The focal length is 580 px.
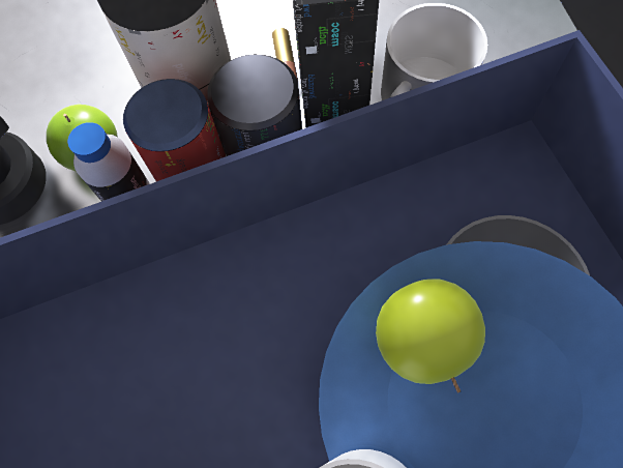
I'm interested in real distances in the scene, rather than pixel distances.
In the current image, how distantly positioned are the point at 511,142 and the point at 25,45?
1.709 feet

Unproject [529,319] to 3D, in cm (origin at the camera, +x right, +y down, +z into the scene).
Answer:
(16.1, 6.3, 43.3)

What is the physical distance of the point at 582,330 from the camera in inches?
16.58

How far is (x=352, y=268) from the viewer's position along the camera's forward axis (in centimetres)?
51.7

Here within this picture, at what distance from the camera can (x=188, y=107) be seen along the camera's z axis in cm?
44.6

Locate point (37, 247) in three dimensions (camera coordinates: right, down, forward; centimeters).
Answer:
(-20.3, 1.0, 43.3)

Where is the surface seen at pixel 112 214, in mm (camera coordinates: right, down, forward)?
(-147, -14, 431)

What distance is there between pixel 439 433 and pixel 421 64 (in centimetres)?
35.9

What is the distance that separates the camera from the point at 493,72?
45.9cm

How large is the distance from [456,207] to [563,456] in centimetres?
22.1

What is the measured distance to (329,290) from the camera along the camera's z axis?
20.10 inches

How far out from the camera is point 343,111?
495mm

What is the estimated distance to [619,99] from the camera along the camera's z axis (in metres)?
0.44

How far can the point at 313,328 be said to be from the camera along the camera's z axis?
1.635ft

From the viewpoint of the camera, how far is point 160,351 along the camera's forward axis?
496 millimetres
